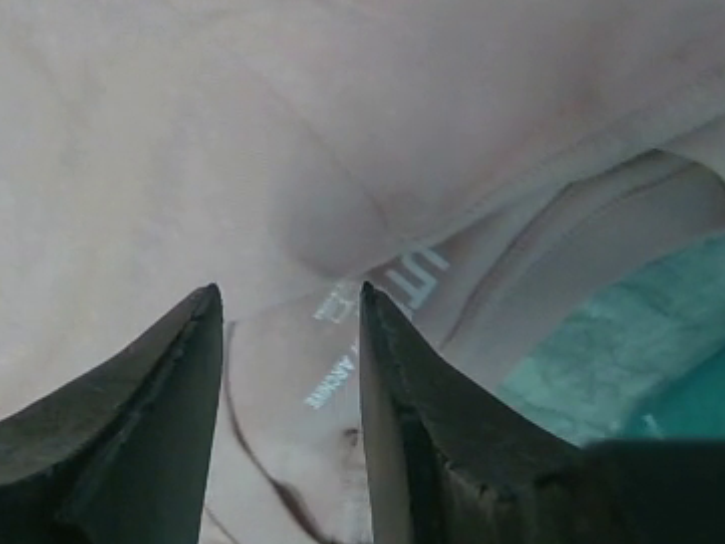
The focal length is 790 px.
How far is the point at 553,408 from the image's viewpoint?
0.726ft

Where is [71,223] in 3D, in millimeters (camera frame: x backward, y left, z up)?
(-184, 70, 11)

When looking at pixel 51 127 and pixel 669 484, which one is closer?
pixel 669 484

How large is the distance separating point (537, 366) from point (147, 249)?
0.10 meters

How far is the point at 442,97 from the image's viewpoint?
17.2 cm

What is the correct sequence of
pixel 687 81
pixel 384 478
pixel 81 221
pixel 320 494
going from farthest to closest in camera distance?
pixel 320 494, pixel 81 221, pixel 687 81, pixel 384 478

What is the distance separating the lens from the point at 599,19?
0.16 m

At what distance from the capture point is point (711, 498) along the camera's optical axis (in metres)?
0.03

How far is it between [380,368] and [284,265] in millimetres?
87

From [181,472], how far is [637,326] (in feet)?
0.44

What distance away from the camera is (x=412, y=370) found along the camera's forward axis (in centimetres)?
10.3

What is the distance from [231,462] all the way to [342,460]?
31 mm

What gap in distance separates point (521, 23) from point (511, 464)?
0.378ft

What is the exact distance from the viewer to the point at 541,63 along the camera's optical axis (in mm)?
168

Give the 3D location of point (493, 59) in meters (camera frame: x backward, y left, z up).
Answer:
(-0.167, -0.028, 0.046)

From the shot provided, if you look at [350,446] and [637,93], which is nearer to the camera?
[637,93]

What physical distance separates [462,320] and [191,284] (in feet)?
0.22

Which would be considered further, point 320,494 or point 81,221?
point 320,494

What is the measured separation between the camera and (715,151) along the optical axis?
16.6cm

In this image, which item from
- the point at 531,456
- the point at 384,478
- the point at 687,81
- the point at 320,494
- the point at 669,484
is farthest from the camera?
the point at 320,494

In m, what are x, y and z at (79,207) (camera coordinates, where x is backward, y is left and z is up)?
(-0.182, 0.067, 0.015)

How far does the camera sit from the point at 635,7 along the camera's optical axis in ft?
0.53

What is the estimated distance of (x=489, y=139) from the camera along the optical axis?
0.18 meters
